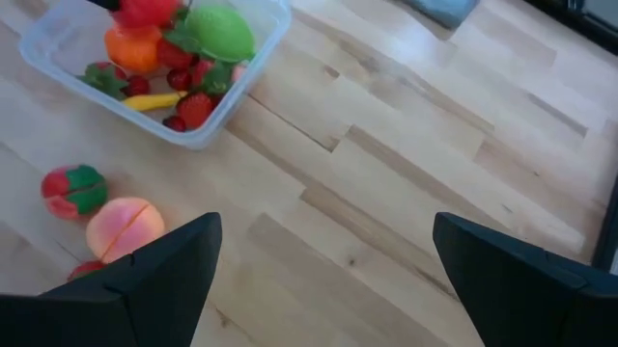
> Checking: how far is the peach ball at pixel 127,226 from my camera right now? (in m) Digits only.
0.230
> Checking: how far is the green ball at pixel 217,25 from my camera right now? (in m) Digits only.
0.293
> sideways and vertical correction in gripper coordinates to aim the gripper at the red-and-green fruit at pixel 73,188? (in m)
left 0.191, down 0.041
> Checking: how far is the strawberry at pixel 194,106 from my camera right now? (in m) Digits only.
0.286
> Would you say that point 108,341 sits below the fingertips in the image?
Yes.
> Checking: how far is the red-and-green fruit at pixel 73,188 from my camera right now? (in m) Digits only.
0.240
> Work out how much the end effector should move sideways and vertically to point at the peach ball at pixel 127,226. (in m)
left 0.143, down 0.063
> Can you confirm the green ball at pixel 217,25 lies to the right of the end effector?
No.
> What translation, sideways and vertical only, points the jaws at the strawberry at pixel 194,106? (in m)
left 0.113, up 0.011
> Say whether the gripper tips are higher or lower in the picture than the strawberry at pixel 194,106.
Lower.
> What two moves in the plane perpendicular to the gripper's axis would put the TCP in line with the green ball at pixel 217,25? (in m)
left 0.095, up 0.081
